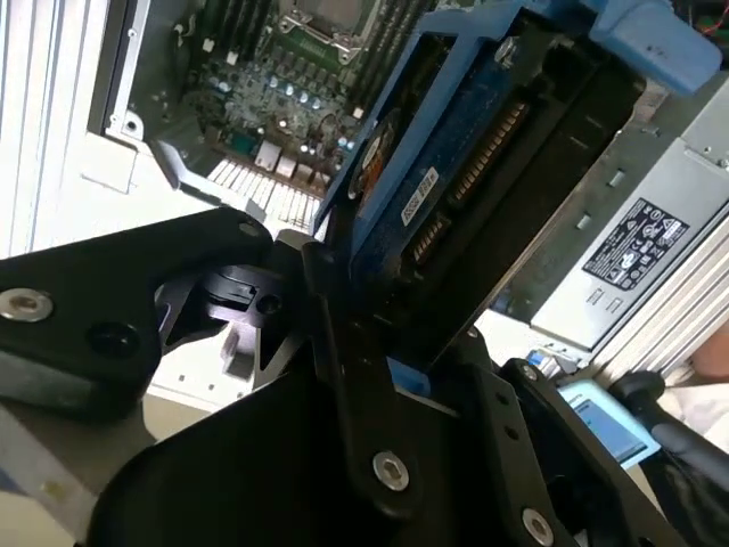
1. If I'm looking through this camera, how far away is pixel column 563, row 58, in millimeters? Leave out the unit.
86
2. Does pixel column 222, row 73 appear closer to the camera than pixel column 698, row 320 in this picture? Return a boolean.
true
3. Report the depth value at pixel column 656, row 323. Measure in millimeters. Leave out the unit.
577
4. Which would the camera see as farther away: pixel column 180, row 312 or pixel column 131, row 90?
pixel column 131, row 90
5. What distance is pixel column 644, row 18 from the camera at, in millimeters? Leave out the unit.
77
6. Report the point-to-point distance between pixel column 656, row 323 and pixel column 180, row 312. Measure in millimeters. Leave out the unit.
639
